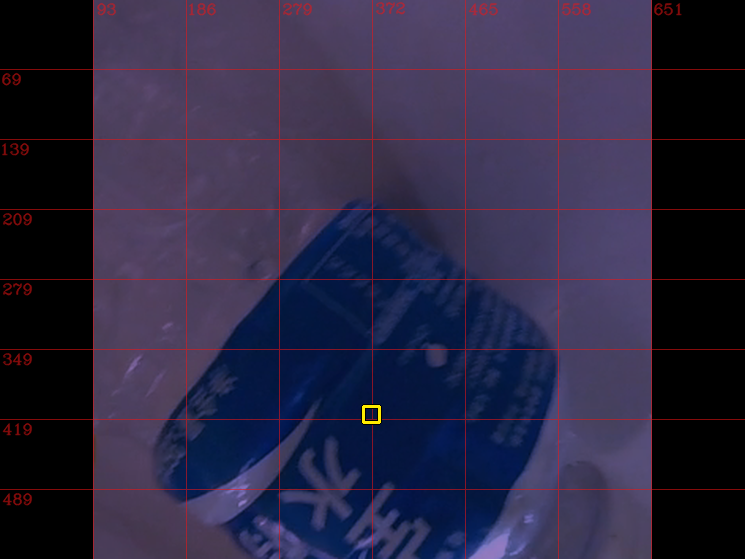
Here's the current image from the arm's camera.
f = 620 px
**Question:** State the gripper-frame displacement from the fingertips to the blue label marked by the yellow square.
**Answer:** 0.001 m left, 0.009 m up, 0.006 m back

